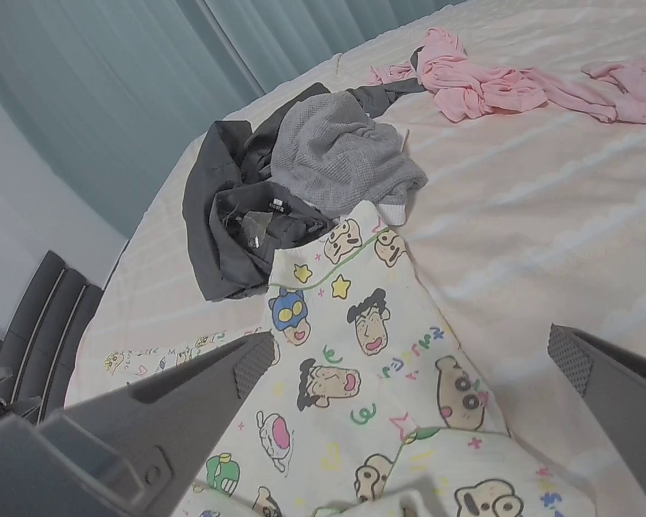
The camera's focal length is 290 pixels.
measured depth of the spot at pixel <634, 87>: 162 millimetres
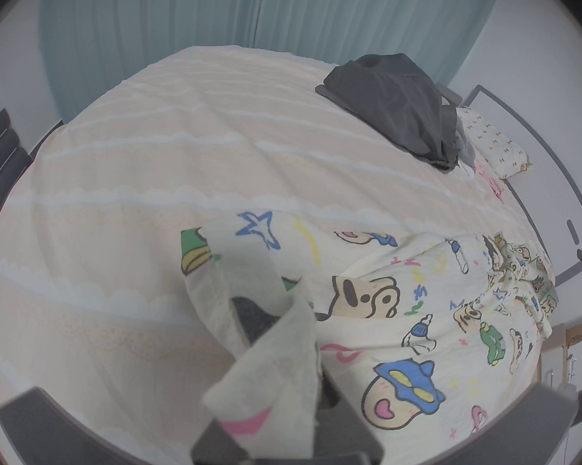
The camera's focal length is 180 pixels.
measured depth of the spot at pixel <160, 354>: 63 millimetres
